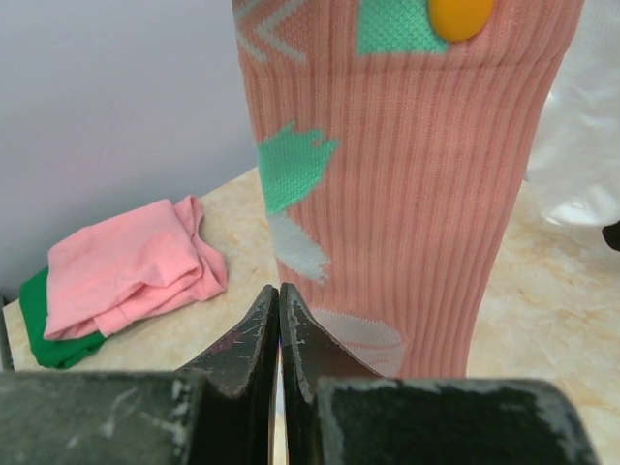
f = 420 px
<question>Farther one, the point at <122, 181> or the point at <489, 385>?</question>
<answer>The point at <122, 181>.</answer>
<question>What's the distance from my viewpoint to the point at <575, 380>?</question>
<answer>15.8 inches.</answer>
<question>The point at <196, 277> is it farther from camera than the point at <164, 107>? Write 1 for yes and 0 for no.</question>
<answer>0</answer>
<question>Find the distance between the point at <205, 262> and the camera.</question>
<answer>21.6 inches.</answer>
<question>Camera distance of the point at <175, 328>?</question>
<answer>20.2 inches.</answer>
